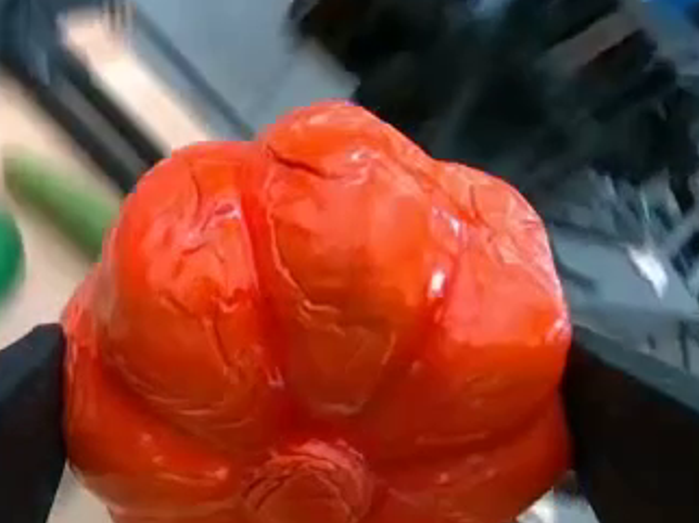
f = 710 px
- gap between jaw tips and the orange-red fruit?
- Approximately 3 centimetres.
